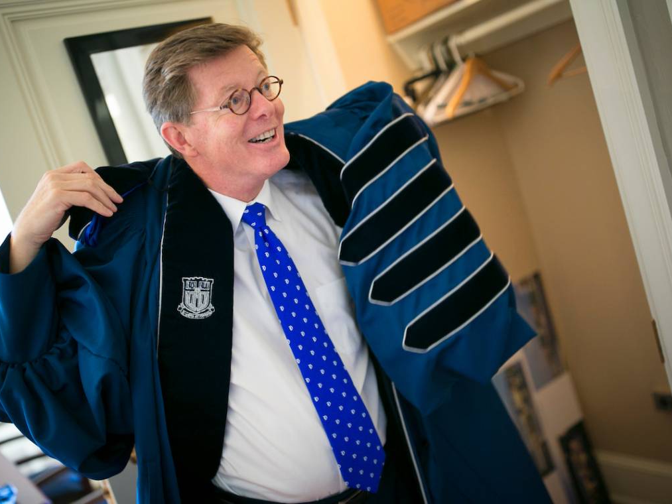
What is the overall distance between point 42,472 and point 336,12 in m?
2.43

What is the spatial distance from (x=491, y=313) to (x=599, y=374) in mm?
1456

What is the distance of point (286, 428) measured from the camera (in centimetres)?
127

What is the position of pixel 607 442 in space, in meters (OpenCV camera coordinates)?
(1.12, 0.79, 2.50)

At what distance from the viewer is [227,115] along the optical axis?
123cm

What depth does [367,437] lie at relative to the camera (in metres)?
1.32

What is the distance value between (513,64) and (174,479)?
6.03 feet

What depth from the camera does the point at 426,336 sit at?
122cm

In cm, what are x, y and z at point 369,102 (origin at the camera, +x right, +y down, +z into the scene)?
(8, -36, 143)

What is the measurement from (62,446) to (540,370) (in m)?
1.82

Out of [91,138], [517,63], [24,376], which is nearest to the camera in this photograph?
[24,376]

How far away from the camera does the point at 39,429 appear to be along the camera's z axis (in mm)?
1130

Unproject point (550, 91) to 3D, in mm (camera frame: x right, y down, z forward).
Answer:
(775, -581, 2177)

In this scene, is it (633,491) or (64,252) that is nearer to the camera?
(64,252)

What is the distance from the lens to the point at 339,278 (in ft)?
4.56

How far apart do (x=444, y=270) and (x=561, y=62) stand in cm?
98

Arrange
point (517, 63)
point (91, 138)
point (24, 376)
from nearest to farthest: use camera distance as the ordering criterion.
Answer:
point (24, 376) → point (91, 138) → point (517, 63)

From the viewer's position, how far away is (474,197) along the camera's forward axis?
230 cm

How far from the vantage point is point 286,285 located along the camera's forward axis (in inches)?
51.4

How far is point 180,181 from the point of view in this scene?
4.25 feet

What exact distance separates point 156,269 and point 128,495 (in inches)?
33.1

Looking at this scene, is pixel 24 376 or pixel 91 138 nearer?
pixel 24 376

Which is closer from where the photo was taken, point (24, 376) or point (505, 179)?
point (24, 376)
